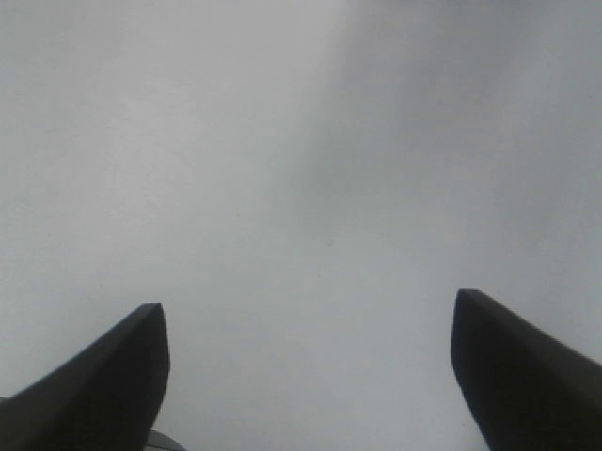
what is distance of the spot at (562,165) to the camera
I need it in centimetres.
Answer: 28.7 centimetres
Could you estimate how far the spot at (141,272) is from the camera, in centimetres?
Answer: 29.1 centimetres
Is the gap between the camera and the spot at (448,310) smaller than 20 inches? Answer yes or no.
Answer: Yes
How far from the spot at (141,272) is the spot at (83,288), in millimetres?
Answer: 37 millimetres
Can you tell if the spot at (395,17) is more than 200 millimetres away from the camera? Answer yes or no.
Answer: Yes
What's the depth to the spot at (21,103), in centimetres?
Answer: 26.0 centimetres
